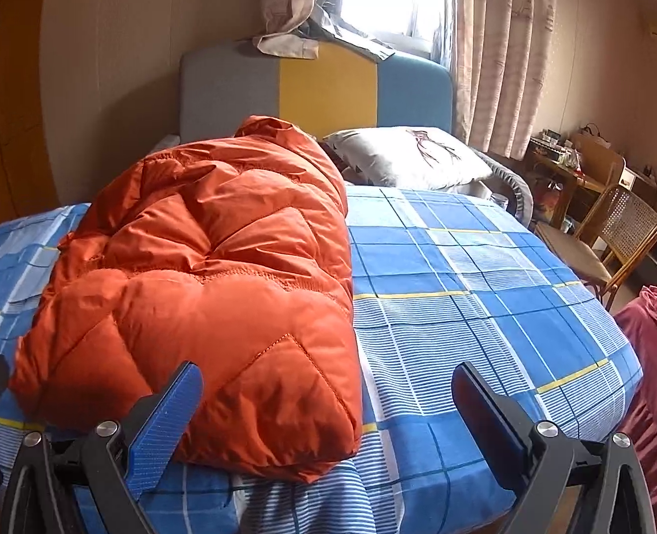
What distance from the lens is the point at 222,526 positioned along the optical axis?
0.419 ft

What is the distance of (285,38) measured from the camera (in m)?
0.918

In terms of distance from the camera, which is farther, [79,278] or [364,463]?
[364,463]

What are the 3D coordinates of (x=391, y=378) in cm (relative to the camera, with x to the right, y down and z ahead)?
(5.3, 9.2, 23.8)

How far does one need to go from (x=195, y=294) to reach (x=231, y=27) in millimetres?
1412

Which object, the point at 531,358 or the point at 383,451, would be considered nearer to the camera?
the point at 383,451

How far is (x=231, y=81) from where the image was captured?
921 mm

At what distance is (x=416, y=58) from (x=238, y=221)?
1.285 meters

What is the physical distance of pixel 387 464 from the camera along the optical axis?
175mm

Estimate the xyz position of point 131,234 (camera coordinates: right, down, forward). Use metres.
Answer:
(-0.130, -0.023, 0.172)

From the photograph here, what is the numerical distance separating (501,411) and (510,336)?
0.269 metres

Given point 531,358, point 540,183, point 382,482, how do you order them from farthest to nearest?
point 540,183 → point 531,358 → point 382,482

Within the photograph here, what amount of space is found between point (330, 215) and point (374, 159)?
0.625 m

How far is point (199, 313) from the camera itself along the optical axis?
0.137m

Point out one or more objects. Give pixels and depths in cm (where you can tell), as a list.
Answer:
- pillow [412, 157]: 81.2 cm
- wicker chair [621, 241]
- cluttered desk [562, 161]: 127.2 cm

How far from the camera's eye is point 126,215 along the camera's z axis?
206 mm

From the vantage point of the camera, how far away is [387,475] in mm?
168

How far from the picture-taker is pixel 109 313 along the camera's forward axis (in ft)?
0.419
